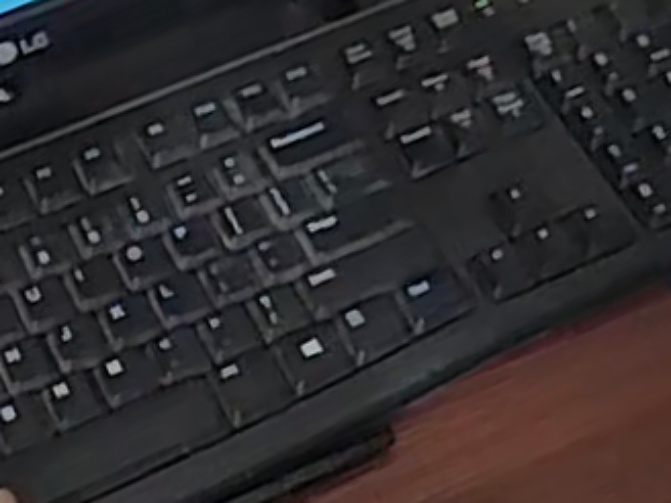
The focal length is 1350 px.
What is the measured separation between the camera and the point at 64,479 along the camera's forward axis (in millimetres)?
428

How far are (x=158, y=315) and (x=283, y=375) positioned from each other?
48mm

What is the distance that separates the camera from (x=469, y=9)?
1.769ft

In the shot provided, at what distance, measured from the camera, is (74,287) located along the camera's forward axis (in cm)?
46.2

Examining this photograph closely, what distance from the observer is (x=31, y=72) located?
544 mm

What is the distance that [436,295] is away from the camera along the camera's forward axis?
47.0 centimetres

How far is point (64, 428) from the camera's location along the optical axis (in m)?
0.436

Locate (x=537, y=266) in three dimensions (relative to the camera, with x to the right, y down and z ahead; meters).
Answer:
(0.070, 0.006, 0.480)

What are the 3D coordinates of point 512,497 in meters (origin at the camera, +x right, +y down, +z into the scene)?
(0.057, 0.080, 0.442)

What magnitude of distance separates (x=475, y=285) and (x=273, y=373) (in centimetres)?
7.8

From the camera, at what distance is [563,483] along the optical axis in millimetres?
449

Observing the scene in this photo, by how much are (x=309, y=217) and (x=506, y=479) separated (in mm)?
114

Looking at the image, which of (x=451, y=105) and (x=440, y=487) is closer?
(x=440, y=487)

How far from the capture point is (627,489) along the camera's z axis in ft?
1.478

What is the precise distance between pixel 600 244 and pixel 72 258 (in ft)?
0.610

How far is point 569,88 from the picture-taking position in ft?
1.707

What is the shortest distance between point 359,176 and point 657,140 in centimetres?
11.1

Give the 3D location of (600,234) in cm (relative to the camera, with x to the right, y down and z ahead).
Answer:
(9.3, -0.6, 48.9)

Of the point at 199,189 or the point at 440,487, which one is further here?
the point at 199,189

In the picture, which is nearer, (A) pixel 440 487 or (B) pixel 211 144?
(A) pixel 440 487

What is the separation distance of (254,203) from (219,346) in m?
0.059
